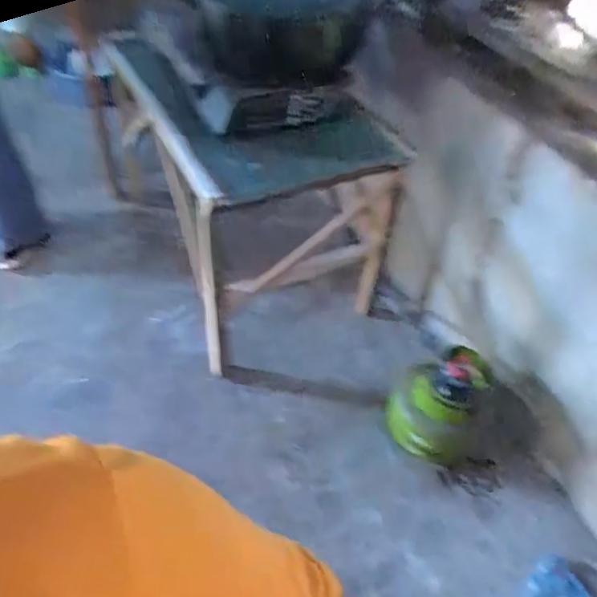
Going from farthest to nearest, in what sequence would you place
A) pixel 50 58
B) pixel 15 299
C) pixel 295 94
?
pixel 50 58 → pixel 15 299 → pixel 295 94

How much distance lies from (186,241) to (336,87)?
64.9 centimetres

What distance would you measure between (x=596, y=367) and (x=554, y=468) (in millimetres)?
355

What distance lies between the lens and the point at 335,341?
1.840 metres

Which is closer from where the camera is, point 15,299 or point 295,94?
point 295,94

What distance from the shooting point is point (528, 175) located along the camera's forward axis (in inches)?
48.51

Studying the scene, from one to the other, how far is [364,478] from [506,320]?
60.6 cm

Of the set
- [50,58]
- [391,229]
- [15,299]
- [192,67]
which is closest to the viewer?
[192,67]

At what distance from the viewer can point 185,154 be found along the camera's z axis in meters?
1.232

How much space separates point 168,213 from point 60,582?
1.953 meters

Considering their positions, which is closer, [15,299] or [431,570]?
[431,570]

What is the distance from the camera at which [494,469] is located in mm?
1455

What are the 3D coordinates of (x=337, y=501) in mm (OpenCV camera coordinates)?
(103, 538, 1427)

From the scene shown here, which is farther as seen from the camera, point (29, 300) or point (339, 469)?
point (29, 300)

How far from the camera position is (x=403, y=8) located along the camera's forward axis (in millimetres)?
1178

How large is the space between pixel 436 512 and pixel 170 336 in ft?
3.105

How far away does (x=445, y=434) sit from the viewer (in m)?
1.424

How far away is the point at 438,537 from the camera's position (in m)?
1.345

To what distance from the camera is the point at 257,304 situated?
1773mm

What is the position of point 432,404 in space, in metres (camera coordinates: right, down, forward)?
(0.351, 0.276, 1.408)

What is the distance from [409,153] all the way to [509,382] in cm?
62.9

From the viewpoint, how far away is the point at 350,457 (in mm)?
1461

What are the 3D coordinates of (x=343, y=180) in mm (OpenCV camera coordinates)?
(116, -303, 1379)
